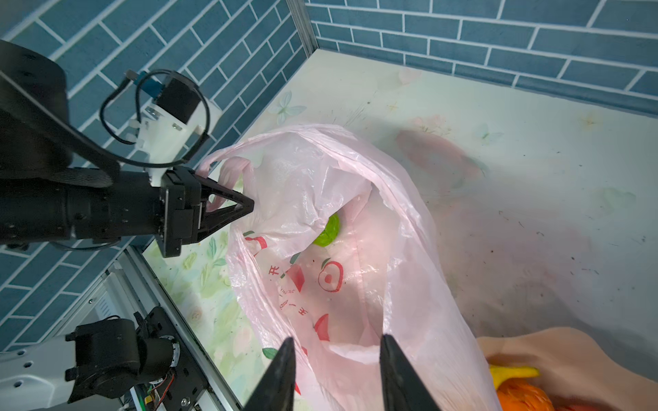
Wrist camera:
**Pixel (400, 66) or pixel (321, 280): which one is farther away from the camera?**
pixel (400, 66)

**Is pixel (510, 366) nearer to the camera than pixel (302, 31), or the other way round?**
pixel (510, 366)

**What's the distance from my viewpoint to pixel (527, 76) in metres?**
0.455m

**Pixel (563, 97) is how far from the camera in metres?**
0.421m

